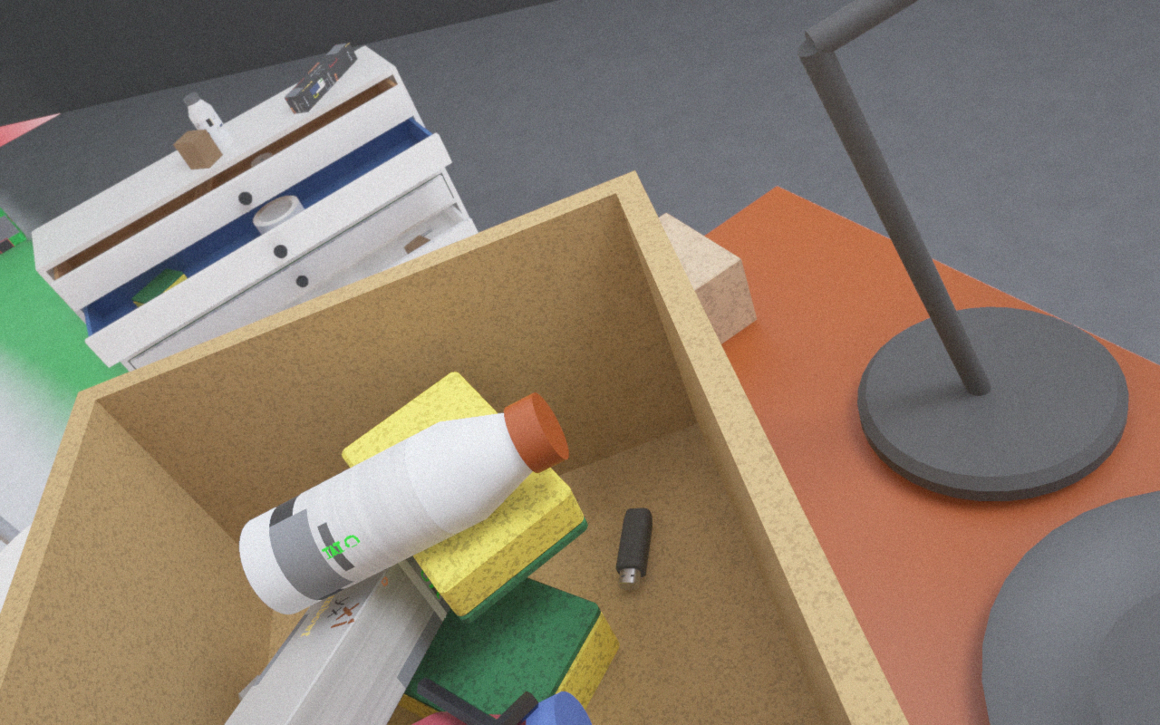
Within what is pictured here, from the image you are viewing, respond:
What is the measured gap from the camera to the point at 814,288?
0.596 m

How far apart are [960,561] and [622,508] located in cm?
17.6

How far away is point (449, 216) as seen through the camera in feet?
7.449

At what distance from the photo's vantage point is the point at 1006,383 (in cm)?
47.2

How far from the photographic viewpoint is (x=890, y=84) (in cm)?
208.1

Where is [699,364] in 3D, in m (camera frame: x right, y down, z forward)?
(0.043, 0.001, 0.334)

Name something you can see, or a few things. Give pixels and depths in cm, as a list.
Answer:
- plug [633,547]: 47.8 cm

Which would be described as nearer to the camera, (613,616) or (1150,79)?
(613,616)

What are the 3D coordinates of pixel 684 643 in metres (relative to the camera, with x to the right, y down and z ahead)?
(0.051, 0.136, 0.443)

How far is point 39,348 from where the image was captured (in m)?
2.505

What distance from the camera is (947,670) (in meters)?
0.398

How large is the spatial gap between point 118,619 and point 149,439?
10.1 cm

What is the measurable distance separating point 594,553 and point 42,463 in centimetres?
202.5

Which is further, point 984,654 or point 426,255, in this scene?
point 426,255

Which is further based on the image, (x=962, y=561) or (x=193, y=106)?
(x=193, y=106)

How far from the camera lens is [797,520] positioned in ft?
0.898

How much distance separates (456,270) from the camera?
444 millimetres

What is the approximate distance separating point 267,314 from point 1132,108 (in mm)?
1829
